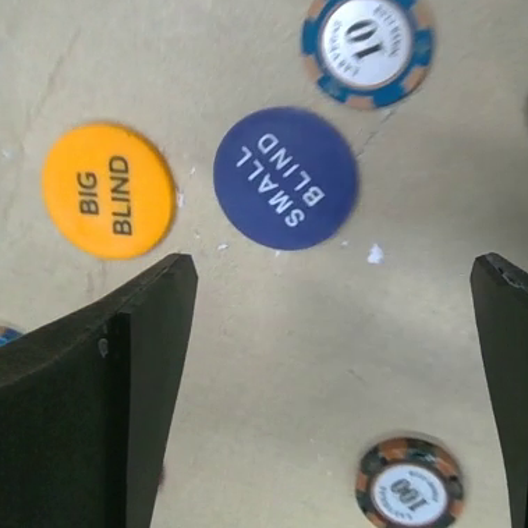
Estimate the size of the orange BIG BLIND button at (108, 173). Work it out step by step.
Actual span ≈ 4.8 cm
Opposite edges: (108, 124), (108, 258)
Span in pixels = 258 - 124 = 134 px
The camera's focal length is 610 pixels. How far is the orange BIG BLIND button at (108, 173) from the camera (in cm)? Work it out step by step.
Depth = focal length * actual span / span in pixels = 610 * 4.8 / 134 = 21.9 cm
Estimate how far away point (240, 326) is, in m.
0.218
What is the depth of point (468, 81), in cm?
18.3
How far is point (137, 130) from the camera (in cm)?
20.4
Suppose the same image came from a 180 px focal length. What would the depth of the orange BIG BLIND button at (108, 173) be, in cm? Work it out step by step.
Depth = focal length * actual span / span in pixels = 180 * 4.8 / 134 = 6.4 cm
